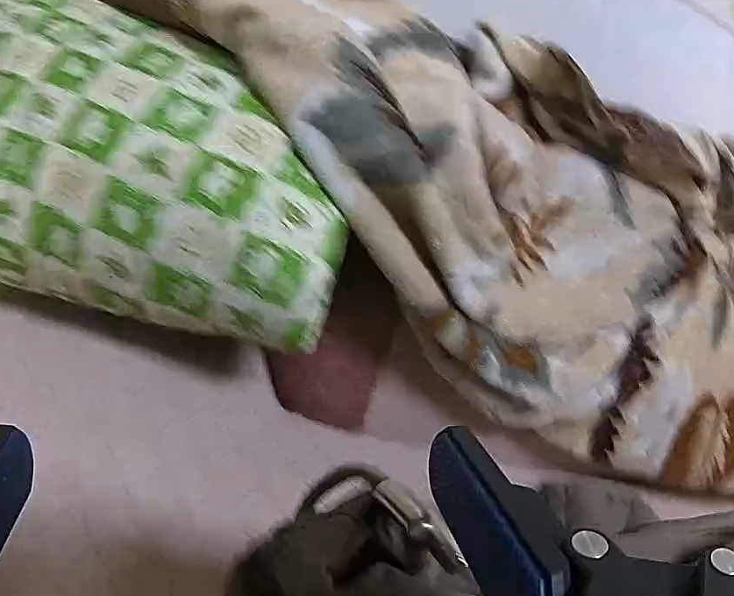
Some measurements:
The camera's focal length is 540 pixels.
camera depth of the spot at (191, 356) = 18 in
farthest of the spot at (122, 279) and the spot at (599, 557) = the spot at (122, 279)
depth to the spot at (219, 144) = 13 in
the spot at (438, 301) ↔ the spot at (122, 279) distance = 9 in
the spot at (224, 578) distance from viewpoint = 12 in
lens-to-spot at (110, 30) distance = 14 in
